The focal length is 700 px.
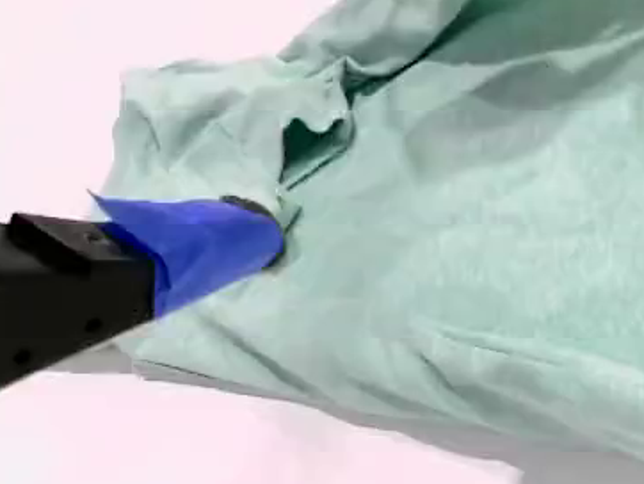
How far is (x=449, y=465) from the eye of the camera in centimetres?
15.7

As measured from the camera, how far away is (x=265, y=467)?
18.6 centimetres

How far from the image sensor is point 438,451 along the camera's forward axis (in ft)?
0.53

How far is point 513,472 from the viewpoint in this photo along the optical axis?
147 mm

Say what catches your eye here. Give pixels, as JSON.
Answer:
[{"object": "t-shirt", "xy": [603, 210]}]

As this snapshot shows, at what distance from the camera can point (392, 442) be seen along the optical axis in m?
0.17
